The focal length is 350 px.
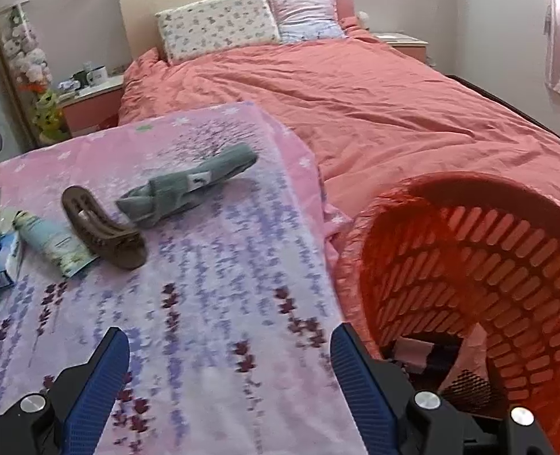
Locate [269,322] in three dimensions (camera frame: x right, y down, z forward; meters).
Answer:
(-0.005, 0.052, 0.191)

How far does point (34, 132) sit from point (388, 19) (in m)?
2.711

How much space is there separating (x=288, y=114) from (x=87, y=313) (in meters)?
0.989

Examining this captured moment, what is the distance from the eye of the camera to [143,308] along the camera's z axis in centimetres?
20.1

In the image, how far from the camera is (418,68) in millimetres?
1453

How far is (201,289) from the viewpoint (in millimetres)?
212

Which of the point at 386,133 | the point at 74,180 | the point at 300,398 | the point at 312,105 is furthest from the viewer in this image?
the point at 312,105

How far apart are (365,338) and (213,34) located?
1998mm

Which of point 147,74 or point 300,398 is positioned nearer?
point 300,398

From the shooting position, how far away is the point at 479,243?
0.335 m

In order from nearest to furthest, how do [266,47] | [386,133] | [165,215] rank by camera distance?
1. [165,215]
2. [386,133]
3. [266,47]

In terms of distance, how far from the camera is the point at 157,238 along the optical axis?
25.1 cm

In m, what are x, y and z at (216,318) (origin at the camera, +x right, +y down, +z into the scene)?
(-0.036, 0.052, 0.195)

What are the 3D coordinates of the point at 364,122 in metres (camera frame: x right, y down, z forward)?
(0.257, -0.312, 1.010)

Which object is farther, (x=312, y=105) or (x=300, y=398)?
(x=312, y=105)

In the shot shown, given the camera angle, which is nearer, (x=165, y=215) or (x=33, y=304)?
(x=33, y=304)

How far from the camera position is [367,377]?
8.8 centimetres

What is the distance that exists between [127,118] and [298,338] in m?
1.331

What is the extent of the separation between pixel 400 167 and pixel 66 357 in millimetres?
748

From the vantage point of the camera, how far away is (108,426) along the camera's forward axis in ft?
0.465

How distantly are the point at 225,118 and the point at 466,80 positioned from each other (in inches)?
116.16

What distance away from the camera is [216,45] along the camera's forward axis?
1.786 meters

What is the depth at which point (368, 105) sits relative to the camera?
3.672 feet
